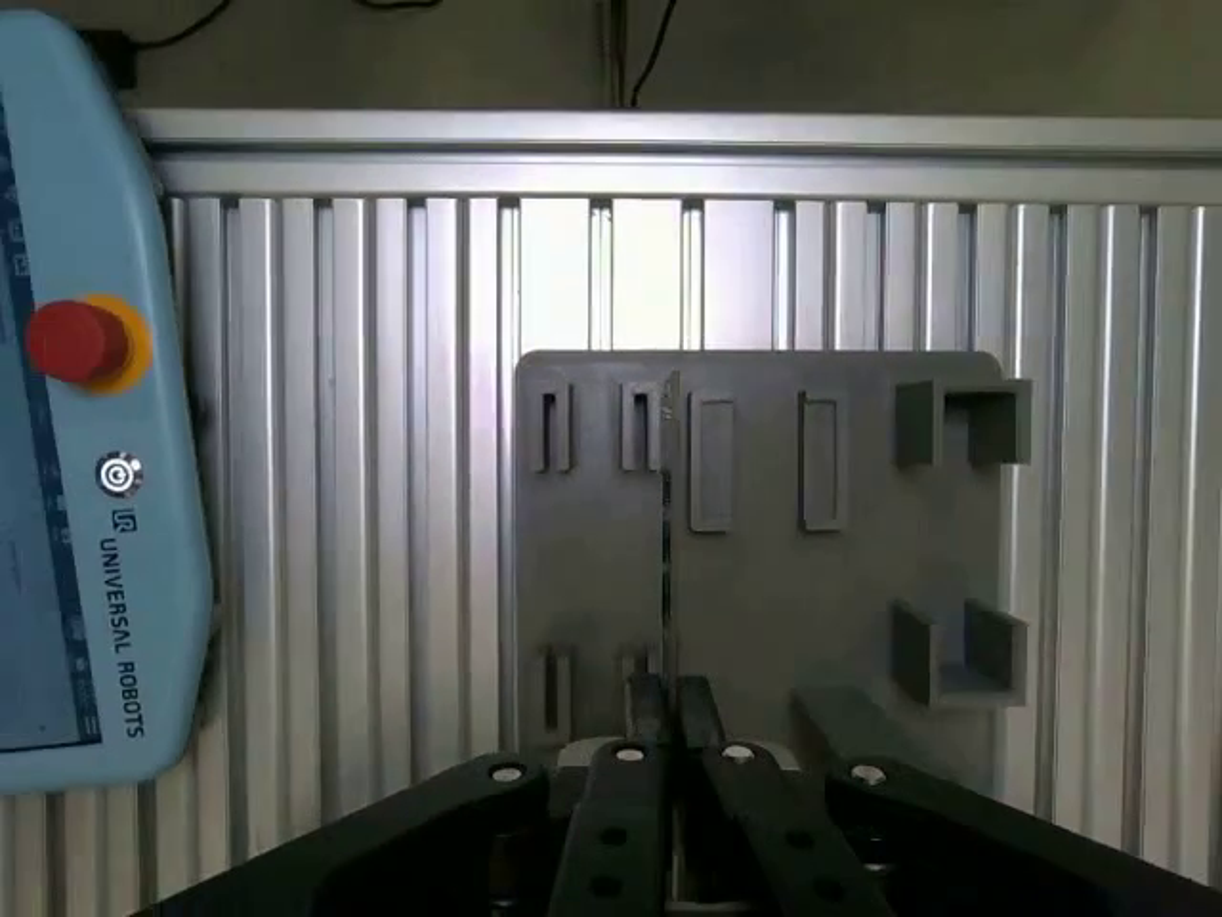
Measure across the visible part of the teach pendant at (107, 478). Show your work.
True size: about 27.1 cm
Edge pixels: (107, 86), (107, 784)
Size in pixels = 784 - 86 = 698 px
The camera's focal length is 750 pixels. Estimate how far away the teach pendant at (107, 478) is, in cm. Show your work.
Distance from the camera = focal length * true size / size in pixels = 750 * 27.1 / 698 = 29.1 cm
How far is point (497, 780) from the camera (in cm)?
9.8
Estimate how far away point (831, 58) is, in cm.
116.2
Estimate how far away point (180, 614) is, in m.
0.29
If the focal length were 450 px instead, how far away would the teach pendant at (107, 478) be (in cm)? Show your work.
Distance from the camera = focal length * true size / size in pixels = 450 * 27.1 / 698 = 17.5 cm
